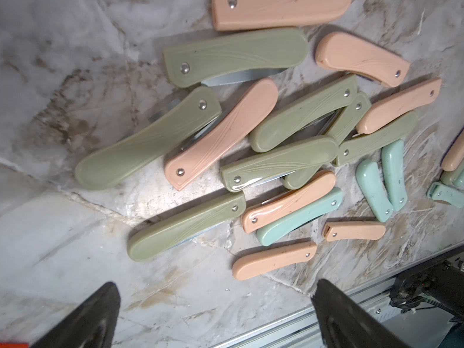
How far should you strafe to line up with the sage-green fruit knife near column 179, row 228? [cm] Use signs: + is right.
-2.8
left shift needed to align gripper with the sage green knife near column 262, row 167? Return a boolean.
false
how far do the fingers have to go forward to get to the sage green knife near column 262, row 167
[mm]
79
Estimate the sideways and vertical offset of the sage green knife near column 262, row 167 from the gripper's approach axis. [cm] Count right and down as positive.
(3.6, -2.5)
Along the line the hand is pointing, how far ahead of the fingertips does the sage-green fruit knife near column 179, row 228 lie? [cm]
5.7
